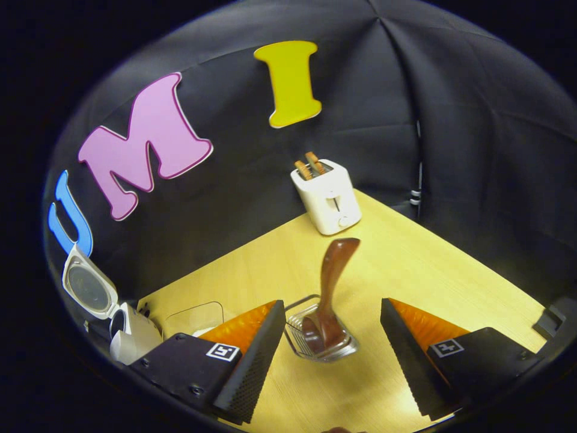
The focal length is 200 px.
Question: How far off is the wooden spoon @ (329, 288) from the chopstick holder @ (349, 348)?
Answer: 10.7 centimeters

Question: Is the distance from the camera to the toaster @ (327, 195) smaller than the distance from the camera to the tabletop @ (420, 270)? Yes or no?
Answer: no

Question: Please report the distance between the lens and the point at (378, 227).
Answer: 43.1 centimeters

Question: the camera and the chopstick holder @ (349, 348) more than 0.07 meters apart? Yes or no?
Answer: yes

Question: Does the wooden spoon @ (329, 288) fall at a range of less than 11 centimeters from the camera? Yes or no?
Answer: no

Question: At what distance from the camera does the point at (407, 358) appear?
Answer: 6.0 centimeters

